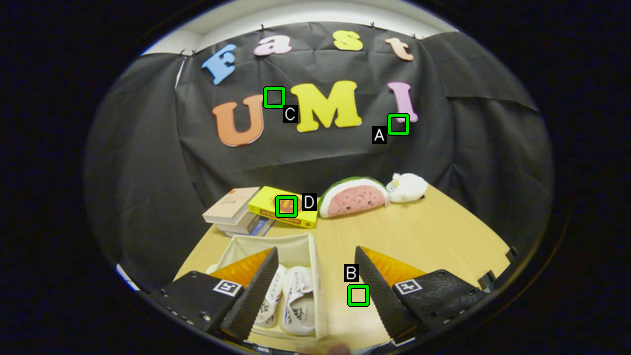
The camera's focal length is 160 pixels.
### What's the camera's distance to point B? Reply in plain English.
From where the picture was taken, point B is about 262 millimetres away.

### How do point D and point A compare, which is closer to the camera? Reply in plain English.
For point D versus point A, closer to the camera is point D.

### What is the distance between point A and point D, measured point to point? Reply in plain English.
The real-world distance between point A and point D is approximately 795 millimetres.

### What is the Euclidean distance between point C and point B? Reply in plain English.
The 3D distance between point C and point B comes to 996 millimetres.

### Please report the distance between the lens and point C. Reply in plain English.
The camera's distance to point C comes out to 726 millimetres.

